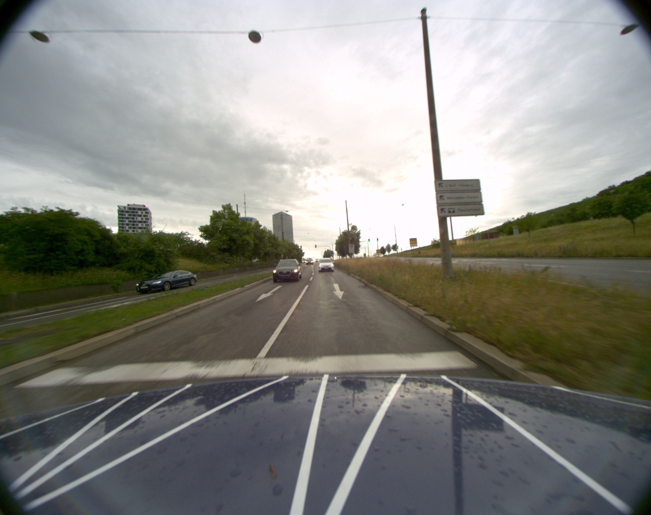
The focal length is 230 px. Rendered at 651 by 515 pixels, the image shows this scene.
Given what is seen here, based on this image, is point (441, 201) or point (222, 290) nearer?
point (441, 201)

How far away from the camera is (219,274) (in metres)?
29.7

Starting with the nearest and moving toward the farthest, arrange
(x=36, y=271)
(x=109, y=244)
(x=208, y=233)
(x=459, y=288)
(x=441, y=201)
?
(x=459, y=288) → (x=441, y=201) → (x=36, y=271) → (x=109, y=244) → (x=208, y=233)

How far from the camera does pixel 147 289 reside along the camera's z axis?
14933 mm

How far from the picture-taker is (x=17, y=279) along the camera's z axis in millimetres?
12480

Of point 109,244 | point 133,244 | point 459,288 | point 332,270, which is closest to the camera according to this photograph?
point 459,288

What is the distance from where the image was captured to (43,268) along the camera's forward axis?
1354 centimetres

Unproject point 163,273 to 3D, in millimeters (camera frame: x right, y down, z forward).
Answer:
(-12141, 1022, 16994)

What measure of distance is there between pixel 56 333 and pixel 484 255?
3826 centimetres

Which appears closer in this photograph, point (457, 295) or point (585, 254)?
point (457, 295)

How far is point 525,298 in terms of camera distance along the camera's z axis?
545 cm

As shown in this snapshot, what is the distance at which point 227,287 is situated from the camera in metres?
13.5

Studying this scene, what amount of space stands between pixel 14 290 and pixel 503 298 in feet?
65.5

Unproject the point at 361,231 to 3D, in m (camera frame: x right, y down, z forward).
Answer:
(7.66, -6.19, 50.11)

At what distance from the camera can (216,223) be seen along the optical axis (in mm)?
37005

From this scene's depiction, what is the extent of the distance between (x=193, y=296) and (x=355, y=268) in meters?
14.5

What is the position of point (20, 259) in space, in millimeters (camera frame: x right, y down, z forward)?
(-16764, -39, 12505)

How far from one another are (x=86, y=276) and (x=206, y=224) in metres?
22.0

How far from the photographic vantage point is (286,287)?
547 inches

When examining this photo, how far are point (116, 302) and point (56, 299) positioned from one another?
118 inches

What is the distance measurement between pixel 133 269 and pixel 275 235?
40.0 meters

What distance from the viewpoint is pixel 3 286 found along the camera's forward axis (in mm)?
11298

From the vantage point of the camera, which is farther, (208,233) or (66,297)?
(208,233)
